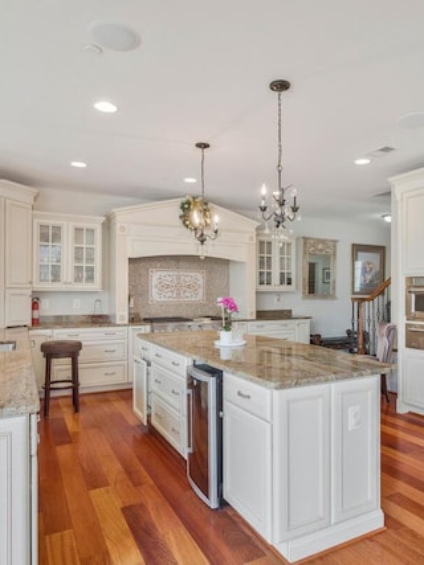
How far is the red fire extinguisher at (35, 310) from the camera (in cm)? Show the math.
Endpoints: (35, 297), (35, 326)
Physical size ≈ 37.3 cm
Size in the image = 326 - 297 = 29 px
Focal length ≈ 420 px
Depth = focal length × physical size / size in the image = 420 × 37.3 / 29 = 540.2 cm
